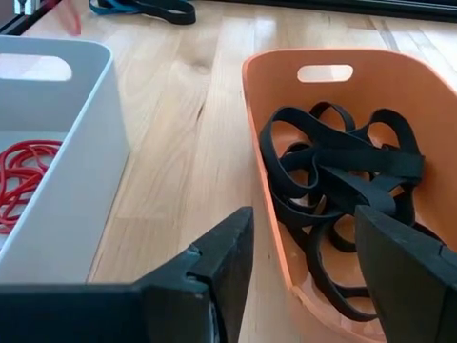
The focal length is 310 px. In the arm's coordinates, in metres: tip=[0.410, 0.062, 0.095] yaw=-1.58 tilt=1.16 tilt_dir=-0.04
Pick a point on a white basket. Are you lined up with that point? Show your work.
White basket: pixel (20, 110)
Where the gripper would land, going straight down: (274, 324)
Error right in the image: about -0.202 m
Error up in the image: about 0.140 m
Image right, in the arm's axes = (cos(yaw), sin(yaw)) = (cos(-1.58), sin(-1.58)) = (-0.009, -1.000)
Image up, in the arm's axes = (-sin(yaw), cos(yaw)) = (1.000, -0.009)
Move = error right * image right + error up * image up = -0.202 * (-0.009, -1.000) + 0.140 * (1.000, -0.009) = (0.142, 0.201) m
New position = tip + move = (0.410, 0.062) + (0.142, 0.201) = (0.552, 0.263) m
Distance to move = sqrt(0.142^2 + 0.201^2) = 0.246 m
Lined up (within 0.02 m)? 0.246 >= 0.02, so no
